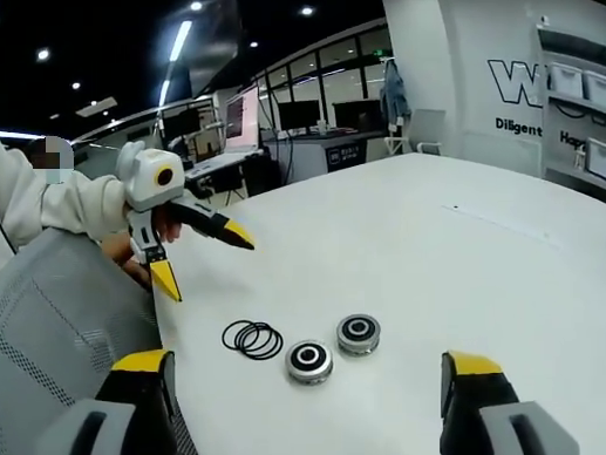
Input: Give me the difference in range between the spot at pixel (444,147) and the spot at pixel (116,181), the first being farther.
(A) 110.3 cm
(B) 171.6 cm
(C) 70.9 cm
Output: (B) 171.6 cm
Input: how far is the spot at pixel (444,147) from the spot at pixel (474,191) in real life
(A) 126.5 cm
(B) 180.7 cm
Output: (B) 180.7 cm
Input: Which is closer: the spot at pixel (260,267), the spot at pixel (397,330)?
(A) the spot at pixel (397,330)
(B) the spot at pixel (260,267)
Output: (A) the spot at pixel (397,330)
